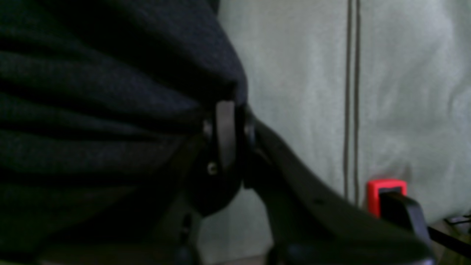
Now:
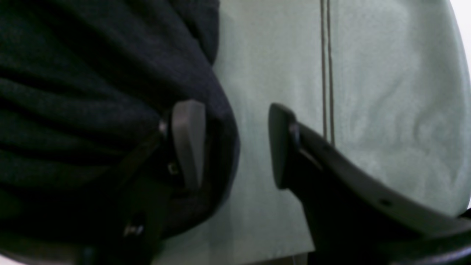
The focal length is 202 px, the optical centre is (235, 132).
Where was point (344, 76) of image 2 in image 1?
[373, 39]
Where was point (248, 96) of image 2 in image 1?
[257, 64]
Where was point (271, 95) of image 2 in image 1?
[284, 63]
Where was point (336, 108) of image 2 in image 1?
[362, 78]
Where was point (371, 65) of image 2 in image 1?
[405, 26]
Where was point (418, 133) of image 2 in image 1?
[454, 109]
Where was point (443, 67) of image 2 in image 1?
out of view
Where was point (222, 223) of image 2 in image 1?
[227, 213]
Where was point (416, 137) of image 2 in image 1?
[451, 114]
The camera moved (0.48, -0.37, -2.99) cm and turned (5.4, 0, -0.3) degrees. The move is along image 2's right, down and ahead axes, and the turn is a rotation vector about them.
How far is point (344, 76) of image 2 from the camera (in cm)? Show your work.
Match in image 1: (373, 39)
Lens distortion: small
With the camera's turn undone = (373, 39) rotated by (-5.4, 0, 0.3) degrees = (368, 62)
Shift in x = 368 - 344 = 24 px
Pixels from centre = 368 - 235 = 133 px
Depth = (focal length * move right - pixels from centre * move ahead) / shift = (202 * 0.48 - 133 * (-2.99)) / 24 = (96.96 - (-397.67)) / 24 = 494.63 / 24 = 20.6 cm
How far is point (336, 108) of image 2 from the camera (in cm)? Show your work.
Match in image 1: (362, 78)
Lens distortion: small
With the camera's turn undone = (362, 78) rotated by (-5.4, 0, 0.3) degrees = (360, 99)
Shift in x = 360 - 336 = 24 px
Pixels from centre = 360 - 235 = 125 px
Depth = (focal length * move right - pixels from centre * move ahead) / shift = (202 * 0.48 - 125 * (-2.99)) / 24 = (96.96 - (-373.75)) / 24 = 470.71 / 24 = 19.6 cm
